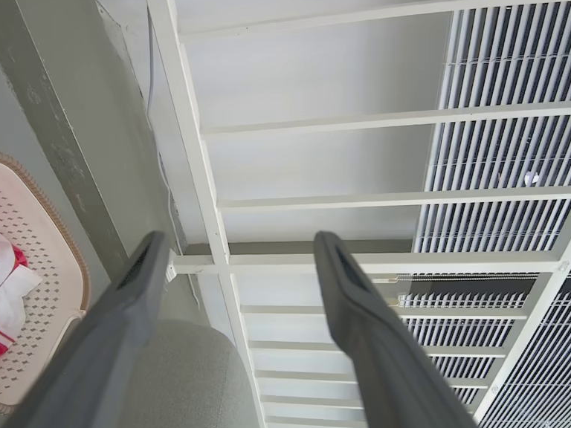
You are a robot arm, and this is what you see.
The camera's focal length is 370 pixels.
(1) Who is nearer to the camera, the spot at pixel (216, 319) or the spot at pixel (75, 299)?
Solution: the spot at pixel (75, 299)
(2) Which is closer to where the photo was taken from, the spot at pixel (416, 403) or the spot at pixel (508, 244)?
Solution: the spot at pixel (416, 403)
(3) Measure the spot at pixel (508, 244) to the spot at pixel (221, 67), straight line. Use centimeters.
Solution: 87.0 cm
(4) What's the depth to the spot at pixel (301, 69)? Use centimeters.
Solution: 92.7 cm
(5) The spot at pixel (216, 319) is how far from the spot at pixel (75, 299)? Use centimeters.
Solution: 93.9 cm
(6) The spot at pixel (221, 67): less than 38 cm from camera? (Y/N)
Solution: N
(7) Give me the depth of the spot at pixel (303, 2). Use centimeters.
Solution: 81.9 cm
